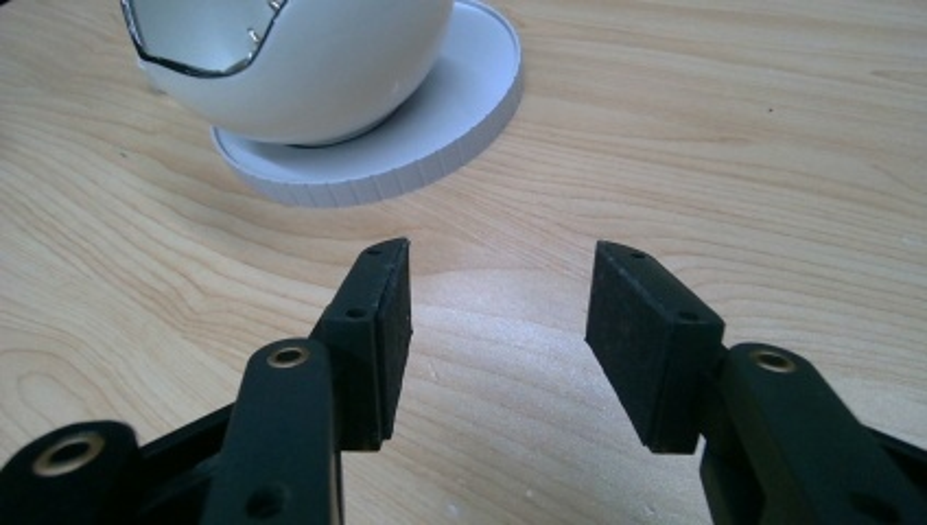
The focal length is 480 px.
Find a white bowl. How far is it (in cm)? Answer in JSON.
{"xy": [294, 71], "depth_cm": 16.1}
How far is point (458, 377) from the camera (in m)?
0.161
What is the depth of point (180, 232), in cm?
22.4
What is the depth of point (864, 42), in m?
0.227
